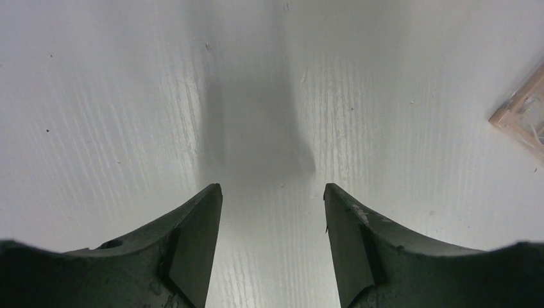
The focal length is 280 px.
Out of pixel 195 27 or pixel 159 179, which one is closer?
pixel 195 27

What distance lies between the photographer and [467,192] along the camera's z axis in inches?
6.98

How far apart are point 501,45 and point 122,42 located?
199 mm

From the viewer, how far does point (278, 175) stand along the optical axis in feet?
0.539

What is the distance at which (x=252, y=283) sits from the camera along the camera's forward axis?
0.189 m

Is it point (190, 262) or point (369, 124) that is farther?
point (369, 124)

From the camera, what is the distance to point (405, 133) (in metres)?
0.161

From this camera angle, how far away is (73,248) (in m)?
0.171

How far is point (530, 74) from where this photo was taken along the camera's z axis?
6.10 inches

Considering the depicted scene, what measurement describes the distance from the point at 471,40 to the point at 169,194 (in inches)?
7.43

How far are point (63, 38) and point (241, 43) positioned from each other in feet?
0.283

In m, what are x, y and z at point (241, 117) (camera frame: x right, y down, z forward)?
(-0.019, -0.021, 0.152)

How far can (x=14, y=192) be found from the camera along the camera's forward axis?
156mm

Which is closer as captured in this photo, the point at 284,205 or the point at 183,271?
the point at 183,271

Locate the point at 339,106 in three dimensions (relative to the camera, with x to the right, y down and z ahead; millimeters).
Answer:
(35, -27, 153)

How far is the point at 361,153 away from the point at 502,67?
0.090 m

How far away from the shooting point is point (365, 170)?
0.167 m

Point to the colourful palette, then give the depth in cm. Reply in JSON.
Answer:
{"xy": [523, 119], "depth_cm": 16.0}
